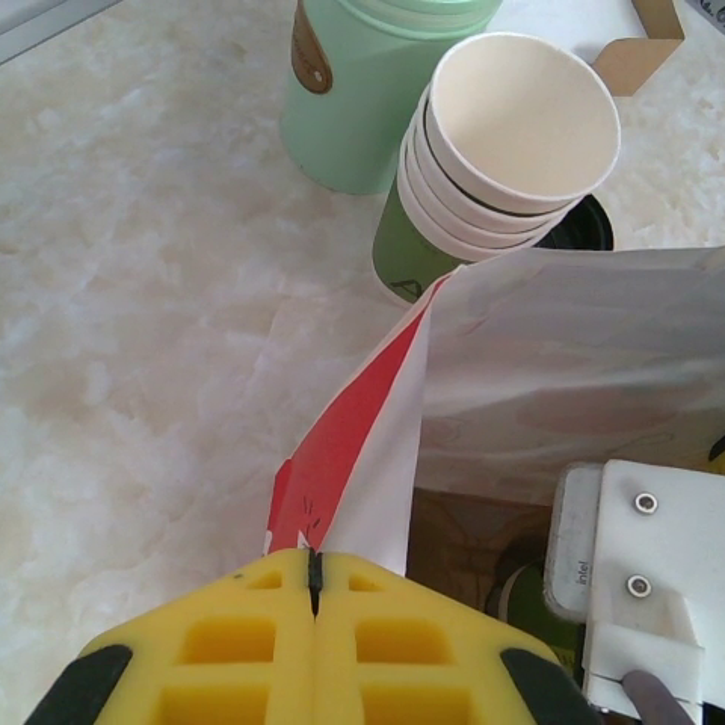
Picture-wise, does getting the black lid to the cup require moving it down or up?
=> up
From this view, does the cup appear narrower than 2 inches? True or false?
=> false
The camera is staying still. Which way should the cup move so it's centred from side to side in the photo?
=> left
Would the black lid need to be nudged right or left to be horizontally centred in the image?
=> left
